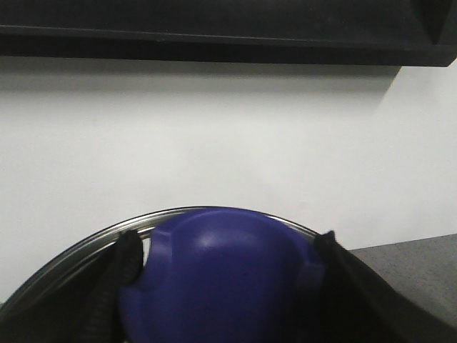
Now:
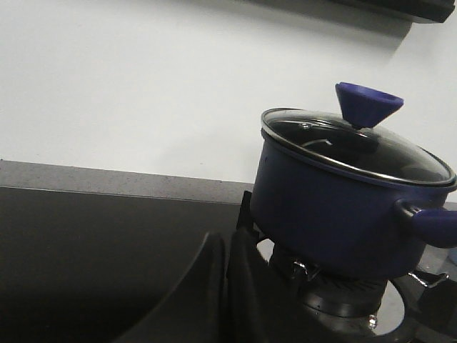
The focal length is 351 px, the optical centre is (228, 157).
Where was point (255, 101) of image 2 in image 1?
[218, 184]
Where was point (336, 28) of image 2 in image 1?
[309, 82]
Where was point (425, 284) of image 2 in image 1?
out of view
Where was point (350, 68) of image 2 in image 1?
[332, 123]
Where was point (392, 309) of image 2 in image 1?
out of view
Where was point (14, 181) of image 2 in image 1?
out of view
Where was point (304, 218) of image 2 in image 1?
out of view
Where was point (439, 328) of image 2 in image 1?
out of view
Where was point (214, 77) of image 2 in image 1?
[159, 171]
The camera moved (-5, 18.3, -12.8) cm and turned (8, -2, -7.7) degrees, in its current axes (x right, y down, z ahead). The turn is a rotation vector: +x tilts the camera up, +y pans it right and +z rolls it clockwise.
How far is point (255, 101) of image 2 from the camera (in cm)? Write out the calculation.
In image 1: (218, 184)
Lens distortion: small
Without the rotation = (218, 184) rotated by (-8, 2, 7.7) degrees = (223, 233)
Disparity in y = 233 - 101 = 132 px
Pixels from centre = 233 - 157 = 76 px
Depth = (focal length * move down - pixels from centre * move ahead) / disparity = (351 * 18.3 - 76 * (-12.8)) / 132 = (6423.3 - (-972.8)) / 132 = 7396.1 / 132 = 56.0 cm
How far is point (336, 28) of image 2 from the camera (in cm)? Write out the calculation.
In image 1: (309, 82)
Lens distortion: small
Without the rotation = (309, 82) rotated by (-8, 2, 7.7) degrees = (326, 144)
Disparity in y = 144 - 28 = 116 px
Pixels from centre = 144 - 157 = -13 px
Depth = (focal length * move down - pixels from centre * move ahead) / disparity = (351 * 18.3 - (-13) * (-12.8)) / 116 = (6423.3 - 166.4) / 116 = 6256.9 / 116 = 53.9 cm
